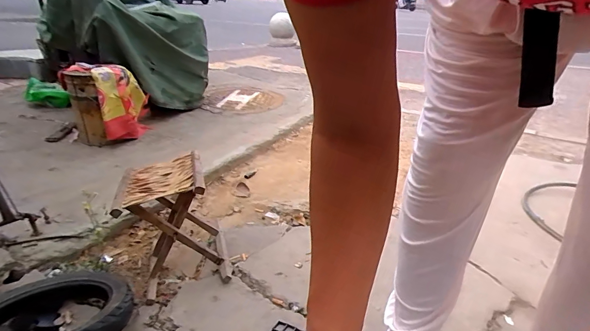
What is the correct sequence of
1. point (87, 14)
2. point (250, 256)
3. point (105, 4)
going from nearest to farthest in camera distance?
point (250, 256) → point (87, 14) → point (105, 4)

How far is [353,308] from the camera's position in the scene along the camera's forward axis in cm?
34.0

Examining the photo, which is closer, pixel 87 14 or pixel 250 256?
pixel 250 256

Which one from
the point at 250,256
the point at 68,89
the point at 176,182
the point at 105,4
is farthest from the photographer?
the point at 105,4

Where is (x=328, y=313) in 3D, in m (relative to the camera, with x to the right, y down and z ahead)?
(0.032, 0.140, 0.330)

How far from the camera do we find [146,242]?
3.817ft

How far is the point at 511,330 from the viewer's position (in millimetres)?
808

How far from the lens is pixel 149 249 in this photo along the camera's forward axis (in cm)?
113.7

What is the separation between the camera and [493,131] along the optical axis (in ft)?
1.53

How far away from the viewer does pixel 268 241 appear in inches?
45.61

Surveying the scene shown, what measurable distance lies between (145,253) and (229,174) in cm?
56.8

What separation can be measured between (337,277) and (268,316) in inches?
22.46

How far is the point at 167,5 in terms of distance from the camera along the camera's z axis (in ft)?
7.96

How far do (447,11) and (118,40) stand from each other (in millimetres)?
2064

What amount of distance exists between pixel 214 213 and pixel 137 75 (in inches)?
48.22

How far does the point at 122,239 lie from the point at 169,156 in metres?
0.56

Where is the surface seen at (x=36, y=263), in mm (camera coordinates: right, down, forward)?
(-719, 274, 972)

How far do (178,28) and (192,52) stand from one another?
0.15 meters

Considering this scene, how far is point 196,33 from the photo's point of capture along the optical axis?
88.82 inches

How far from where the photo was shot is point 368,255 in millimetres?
345

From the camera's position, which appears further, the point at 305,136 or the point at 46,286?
the point at 305,136

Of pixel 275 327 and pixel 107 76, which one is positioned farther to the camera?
pixel 107 76

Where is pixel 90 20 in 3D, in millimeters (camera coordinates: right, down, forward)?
(-1015, -722, 1736)
